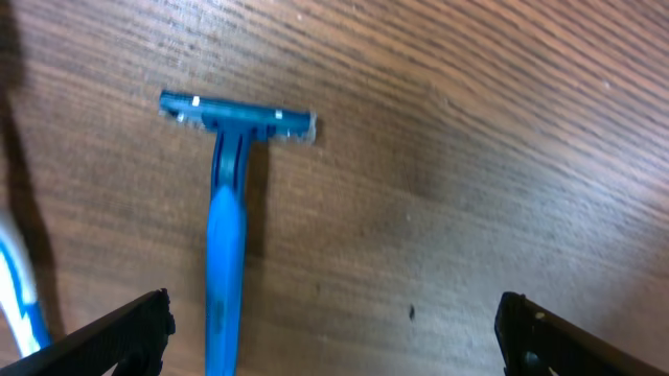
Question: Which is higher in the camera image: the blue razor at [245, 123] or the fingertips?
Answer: The blue razor at [245, 123].

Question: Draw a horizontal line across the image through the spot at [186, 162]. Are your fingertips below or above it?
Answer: Below.

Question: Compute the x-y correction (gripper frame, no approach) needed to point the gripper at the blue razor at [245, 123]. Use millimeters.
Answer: Left 23 mm and up 48 mm.

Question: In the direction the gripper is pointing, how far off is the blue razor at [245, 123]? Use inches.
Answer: 0.7 in.

